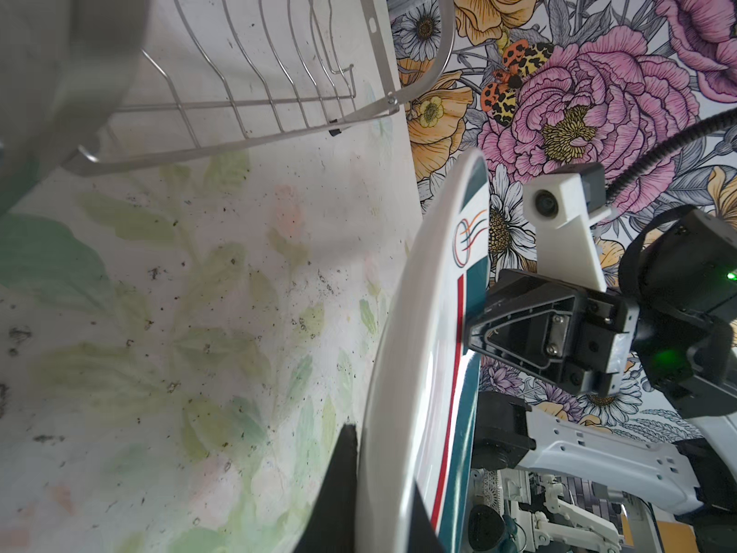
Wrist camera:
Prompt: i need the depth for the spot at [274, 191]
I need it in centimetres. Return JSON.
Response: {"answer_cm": 25.9}

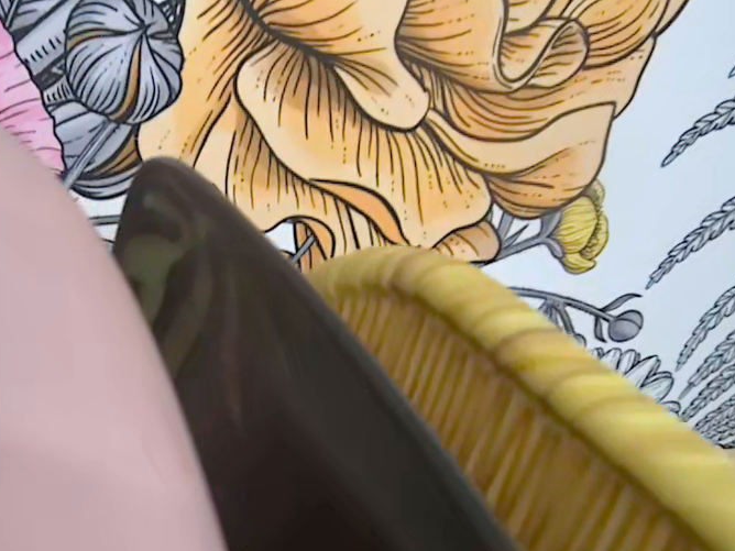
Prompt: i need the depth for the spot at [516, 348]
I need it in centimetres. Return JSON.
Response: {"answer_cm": 13.4}

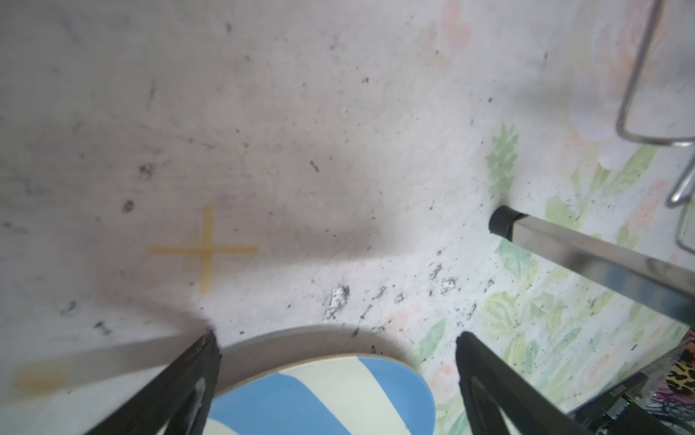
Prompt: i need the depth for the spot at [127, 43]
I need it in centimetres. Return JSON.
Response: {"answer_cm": 6.2}

